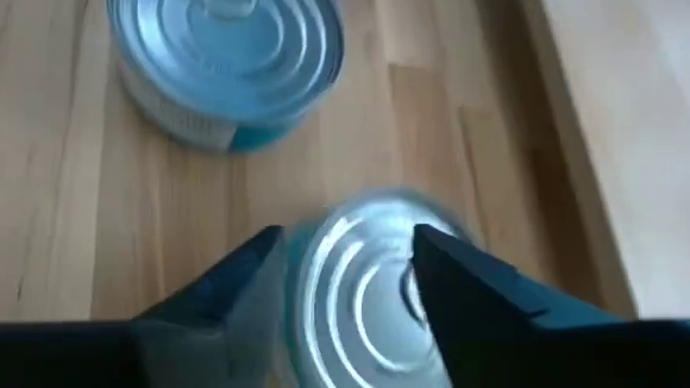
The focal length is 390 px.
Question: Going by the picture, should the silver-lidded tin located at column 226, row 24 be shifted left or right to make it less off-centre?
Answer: right

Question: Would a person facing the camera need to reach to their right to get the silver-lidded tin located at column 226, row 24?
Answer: yes

